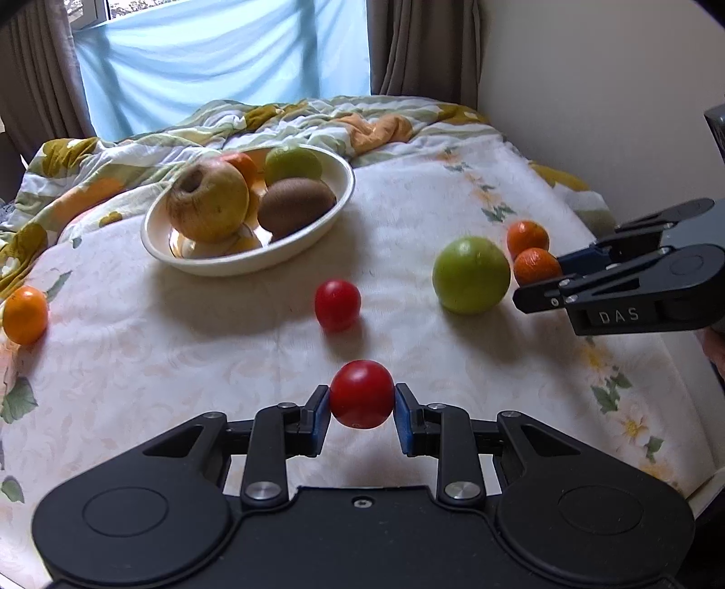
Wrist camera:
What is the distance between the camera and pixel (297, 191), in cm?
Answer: Pixel (297, 191) sits about 23.8 cm away.
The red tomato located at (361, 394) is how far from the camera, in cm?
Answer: Depth: 13.5 cm.
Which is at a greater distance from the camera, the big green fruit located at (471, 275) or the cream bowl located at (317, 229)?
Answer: The cream bowl.
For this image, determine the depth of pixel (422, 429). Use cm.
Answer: Depth: 10.2 cm.
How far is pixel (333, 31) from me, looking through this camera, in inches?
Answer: Maybe 40.3 in.
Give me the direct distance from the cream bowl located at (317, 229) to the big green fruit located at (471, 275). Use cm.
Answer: That's roughly 11.0 cm.
